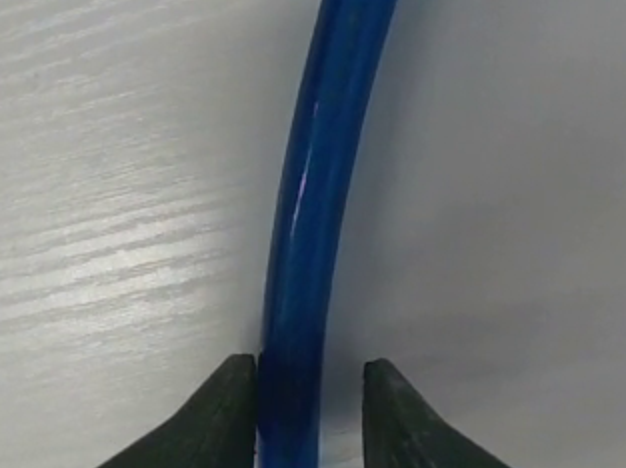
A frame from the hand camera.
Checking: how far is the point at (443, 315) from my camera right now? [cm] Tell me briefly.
Roughly 14.8 centimetres from the viewpoint.

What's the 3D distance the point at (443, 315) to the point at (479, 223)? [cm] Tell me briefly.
Just about 1.9 centimetres.

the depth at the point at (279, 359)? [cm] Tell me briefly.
14.2 centimetres, roughly.

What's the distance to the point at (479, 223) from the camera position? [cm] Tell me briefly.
14.4 centimetres or so.

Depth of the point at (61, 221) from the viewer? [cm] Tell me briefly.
14.5 centimetres from the camera.

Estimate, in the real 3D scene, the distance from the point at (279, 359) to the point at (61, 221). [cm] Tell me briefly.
My estimate is 4.8 centimetres.

